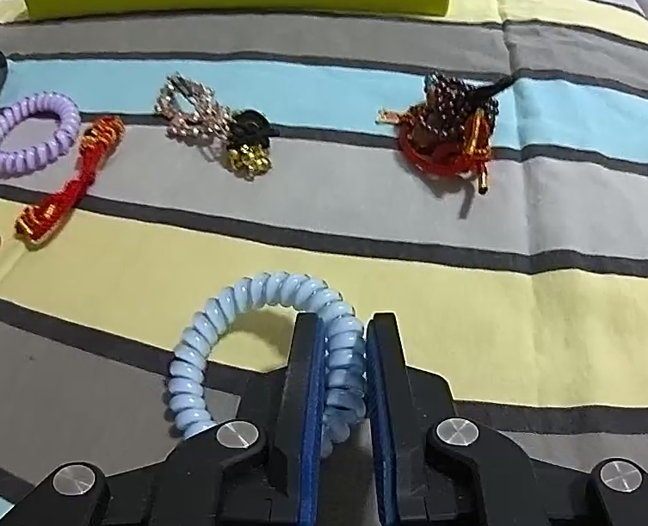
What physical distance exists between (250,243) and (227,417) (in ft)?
0.193

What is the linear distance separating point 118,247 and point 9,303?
0.043 metres

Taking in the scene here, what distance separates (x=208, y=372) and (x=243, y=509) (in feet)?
0.247

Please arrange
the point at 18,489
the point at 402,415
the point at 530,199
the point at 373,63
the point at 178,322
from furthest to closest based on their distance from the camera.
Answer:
the point at 373,63 → the point at 530,199 → the point at 178,322 → the point at 18,489 → the point at 402,415

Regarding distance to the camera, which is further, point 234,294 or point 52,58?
point 52,58

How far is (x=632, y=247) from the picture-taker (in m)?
0.154

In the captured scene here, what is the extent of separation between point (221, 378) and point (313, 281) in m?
0.036

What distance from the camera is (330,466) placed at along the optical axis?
12.2 centimetres

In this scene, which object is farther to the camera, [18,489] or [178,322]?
[178,322]

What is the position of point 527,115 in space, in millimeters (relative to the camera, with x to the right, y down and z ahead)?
(83, -58, 198)

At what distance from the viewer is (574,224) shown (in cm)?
16.2

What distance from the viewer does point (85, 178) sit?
0.184m

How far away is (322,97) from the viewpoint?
21.3cm

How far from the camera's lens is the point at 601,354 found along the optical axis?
133 millimetres

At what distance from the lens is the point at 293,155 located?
193 mm

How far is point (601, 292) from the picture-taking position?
14.5 centimetres

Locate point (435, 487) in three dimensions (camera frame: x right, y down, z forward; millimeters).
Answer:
(16, 33, 71)

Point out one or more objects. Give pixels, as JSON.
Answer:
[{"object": "pale blue spiral hair tie", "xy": [206, 334]}]
